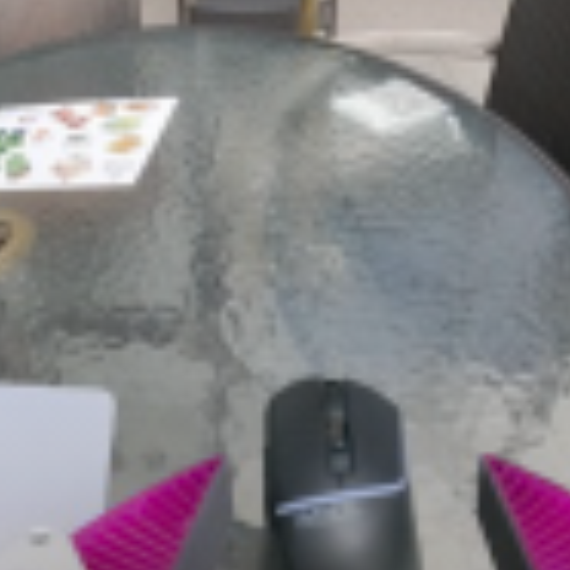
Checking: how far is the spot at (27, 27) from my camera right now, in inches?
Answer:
44.0
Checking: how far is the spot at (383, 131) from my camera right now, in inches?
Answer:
17.6
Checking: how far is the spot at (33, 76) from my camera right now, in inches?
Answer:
22.5
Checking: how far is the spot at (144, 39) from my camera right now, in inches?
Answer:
24.8
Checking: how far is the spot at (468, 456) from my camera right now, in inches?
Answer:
9.3
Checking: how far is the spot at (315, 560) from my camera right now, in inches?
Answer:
6.9
